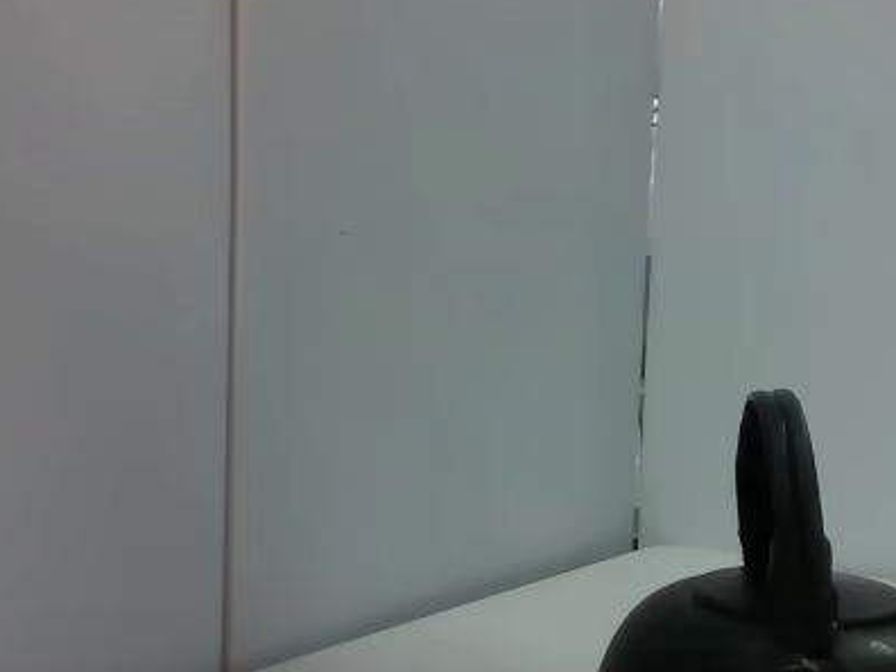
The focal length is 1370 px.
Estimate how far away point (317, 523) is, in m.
0.688
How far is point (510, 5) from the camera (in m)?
0.770
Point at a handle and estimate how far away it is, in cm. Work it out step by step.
Pixel: (779, 501)
Edge pixels: (764, 393), (799, 639)
Size in the image = sqrt((799 - 764)^2 + (639 - 393)^2) = 248 px
Physical size: about 7.9 cm
Distance = focal length * physical size / size in the image = 1370 * 7.9 / 248 = 43.6 cm
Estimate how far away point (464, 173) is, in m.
0.754
